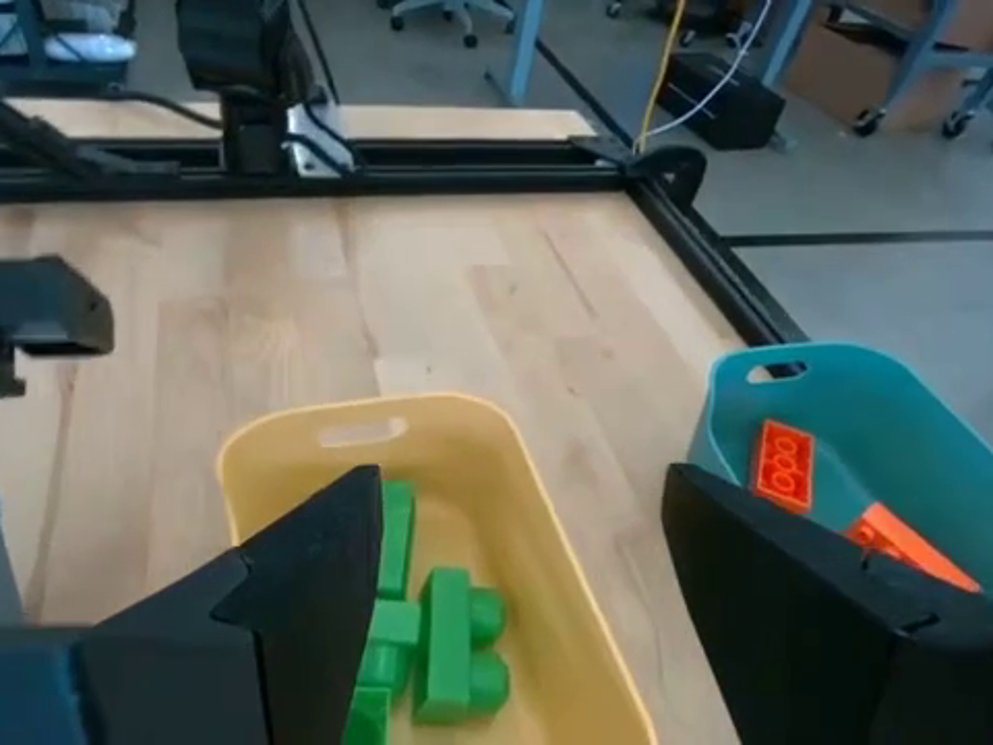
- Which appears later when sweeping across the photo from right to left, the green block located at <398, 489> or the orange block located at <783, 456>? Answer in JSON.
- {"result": "the green block"}
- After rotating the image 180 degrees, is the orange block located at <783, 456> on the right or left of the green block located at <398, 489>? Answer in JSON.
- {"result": "left"}
